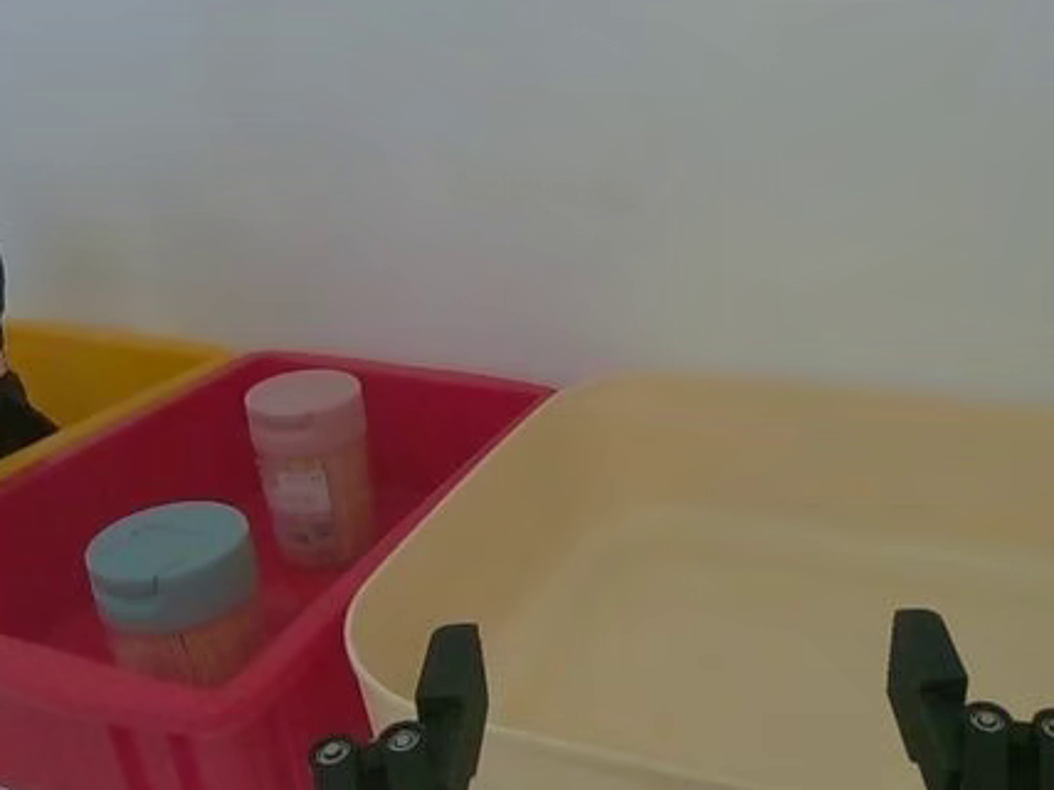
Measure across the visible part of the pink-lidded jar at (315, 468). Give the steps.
Real span ≈ 4.8 cm
Edges: (259, 480), (368, 458)
Span in pixels = sqrt((368 - 259)^2 + (480 - 458)^2) = 111 px
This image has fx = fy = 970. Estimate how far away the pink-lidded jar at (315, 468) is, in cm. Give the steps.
Depth = focal length * real span / span in pixels = 970 * 4.8 / 111 = 41.9 cm
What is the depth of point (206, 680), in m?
0.318
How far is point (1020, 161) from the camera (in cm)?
39.4
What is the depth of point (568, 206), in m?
0.459
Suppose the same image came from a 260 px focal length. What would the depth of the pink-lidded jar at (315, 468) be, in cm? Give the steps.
Depth = focal length * real span / span in pixels = 260 * 4.8 / 111 = 11.2 cm
